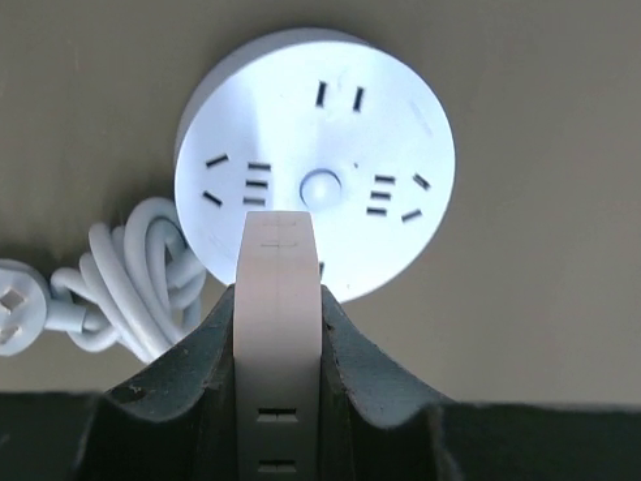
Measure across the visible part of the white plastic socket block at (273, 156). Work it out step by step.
Actual span: about 9.9 cm
Edge pixels: (177, 142), (452, 182)
Span in the image = sqrt((452 - 177)^2 + (182 - 142)^2) = 278 px
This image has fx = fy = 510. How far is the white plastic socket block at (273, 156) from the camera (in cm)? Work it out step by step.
Distance = focal length * actual span / span in the image = 510 * 9.9 / 278 = 18.2 cm
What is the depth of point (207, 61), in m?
0.181
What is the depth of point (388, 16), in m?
0.184
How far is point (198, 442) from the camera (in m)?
0.070
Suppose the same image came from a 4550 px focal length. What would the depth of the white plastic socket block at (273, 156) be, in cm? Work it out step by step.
Distance = focal length * actual span / span in the image = 4550 * 9.9 / 278 = 162.0 cm
